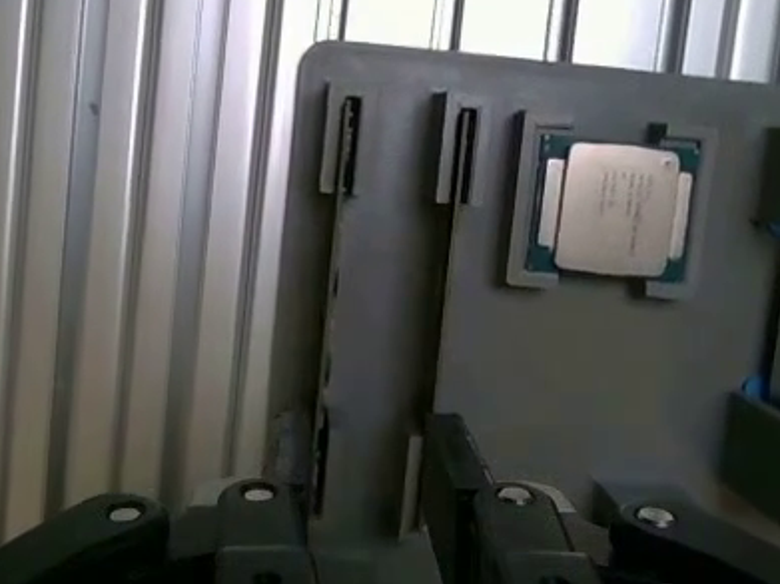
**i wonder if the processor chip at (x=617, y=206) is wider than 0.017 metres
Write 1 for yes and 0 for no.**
1

